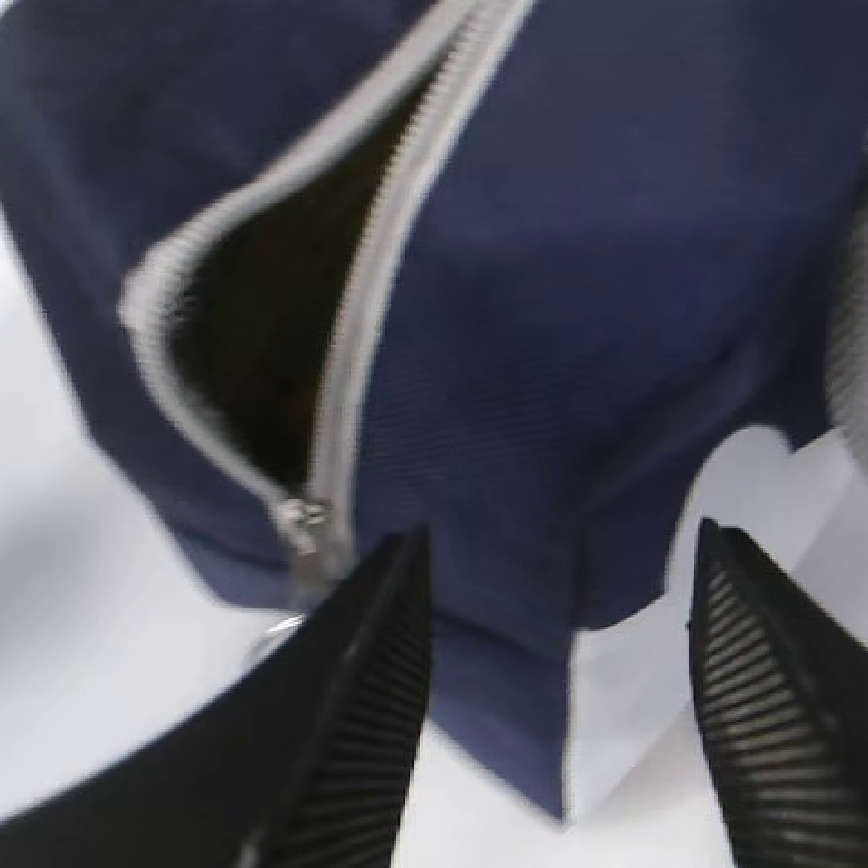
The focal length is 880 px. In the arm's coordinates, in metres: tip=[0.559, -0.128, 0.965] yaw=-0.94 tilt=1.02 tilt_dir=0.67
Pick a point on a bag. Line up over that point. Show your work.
Bag: at (460, 270)
Going straight down, the gripper lands at: (576, 724)
Gap right in the image ~ -0.012 m
Gap up in the image ~ 0.036 m
Image right, in the arm's axes = (cos(yaw), sin(yaw)) = (cos(-0.94), sin(-0.94)) = (0.590, -0.808)
Image up, in the arm's axes = (-sin(yaw), cos(yaw)) = (0.808, 0.590)
Move = gap right * image right + gap up * image up = -0.012 * (0.590, -0.808) + 0.036 * (0.808, 0.590) = (0.022, 0.031) m
Target = tip + move = (0.559, -0.128) + (0.022, 0.031) = (0.581, -0.097) m
Distance to move = sqrt(0.022**2 + 0.031**2) = 0.038 m
Lined up already (within 0.02 m)? 0.038 >= 0.02, so no
